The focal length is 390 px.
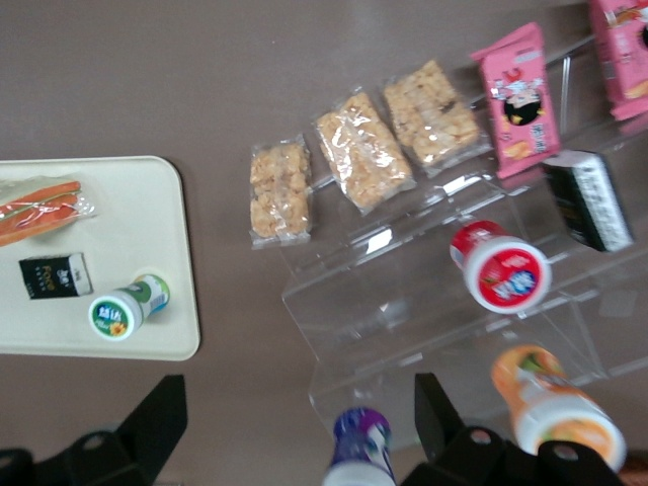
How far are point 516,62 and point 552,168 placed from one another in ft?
0.337

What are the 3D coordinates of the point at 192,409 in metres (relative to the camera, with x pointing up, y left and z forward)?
(-0.233, 0.190, 0.544)

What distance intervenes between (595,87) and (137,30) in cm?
49.0

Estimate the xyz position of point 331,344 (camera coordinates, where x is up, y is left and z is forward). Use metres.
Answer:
(-0.128, -0.004, 0.493)

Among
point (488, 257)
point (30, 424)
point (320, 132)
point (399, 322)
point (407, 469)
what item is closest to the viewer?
point (488, 257)

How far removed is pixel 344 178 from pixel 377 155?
1.65 inches

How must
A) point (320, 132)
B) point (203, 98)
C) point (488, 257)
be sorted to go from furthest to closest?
point (203, 98) > point (320, 132) > point (488, 257)

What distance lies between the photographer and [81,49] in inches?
17.50

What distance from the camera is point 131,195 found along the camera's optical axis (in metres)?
0.478

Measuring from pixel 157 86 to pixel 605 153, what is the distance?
0.493m

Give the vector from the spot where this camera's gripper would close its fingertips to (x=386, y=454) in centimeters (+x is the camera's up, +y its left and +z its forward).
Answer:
(-11.0, -5.4, 14.5)

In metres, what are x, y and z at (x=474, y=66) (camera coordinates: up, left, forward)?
(0.182, -0.149, 0.397)

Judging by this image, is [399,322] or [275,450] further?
[275,450]

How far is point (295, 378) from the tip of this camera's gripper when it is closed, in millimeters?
379

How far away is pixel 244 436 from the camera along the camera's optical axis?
0.544 metres

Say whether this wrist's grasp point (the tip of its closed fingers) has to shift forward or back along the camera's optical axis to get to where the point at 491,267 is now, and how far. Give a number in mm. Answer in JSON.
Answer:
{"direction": "forward", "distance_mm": 119}

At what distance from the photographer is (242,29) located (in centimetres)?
41.8

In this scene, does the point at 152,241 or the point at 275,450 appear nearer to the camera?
the point at 152,241

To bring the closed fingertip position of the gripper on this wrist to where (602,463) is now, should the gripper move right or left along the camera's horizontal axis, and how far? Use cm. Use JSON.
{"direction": "right", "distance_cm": 7.1}

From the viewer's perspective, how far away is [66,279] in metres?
0.486

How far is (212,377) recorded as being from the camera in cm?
52.7

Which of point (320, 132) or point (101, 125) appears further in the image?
point (101, 125)

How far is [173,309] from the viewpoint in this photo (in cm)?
50.8

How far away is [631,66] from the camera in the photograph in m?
0.324

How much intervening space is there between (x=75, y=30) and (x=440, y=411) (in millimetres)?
544

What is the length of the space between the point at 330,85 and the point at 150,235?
28.5 cm

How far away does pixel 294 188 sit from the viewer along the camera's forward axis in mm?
411
